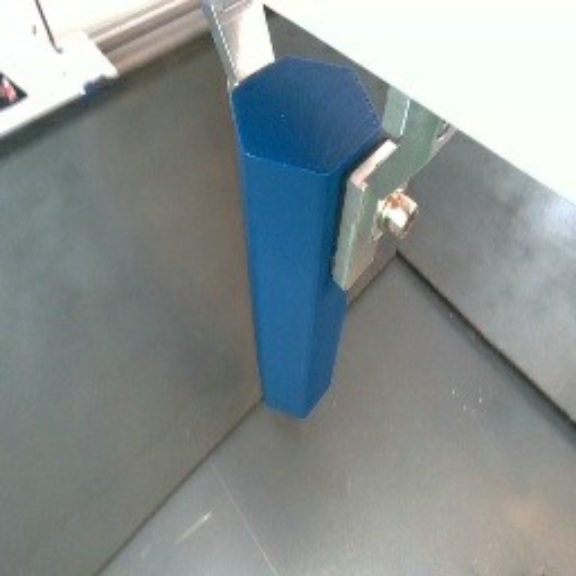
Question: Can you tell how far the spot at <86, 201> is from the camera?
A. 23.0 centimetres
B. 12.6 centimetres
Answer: A.

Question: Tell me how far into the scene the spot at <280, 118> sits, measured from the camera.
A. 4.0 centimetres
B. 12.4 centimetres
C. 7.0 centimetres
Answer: B.

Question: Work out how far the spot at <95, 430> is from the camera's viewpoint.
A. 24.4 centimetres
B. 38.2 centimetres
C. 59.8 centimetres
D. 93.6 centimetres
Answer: A.

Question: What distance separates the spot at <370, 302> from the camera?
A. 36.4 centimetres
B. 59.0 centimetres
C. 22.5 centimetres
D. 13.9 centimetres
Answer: A.

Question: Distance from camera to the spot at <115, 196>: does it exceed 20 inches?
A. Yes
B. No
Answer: B.

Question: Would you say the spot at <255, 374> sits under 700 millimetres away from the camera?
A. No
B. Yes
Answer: B.

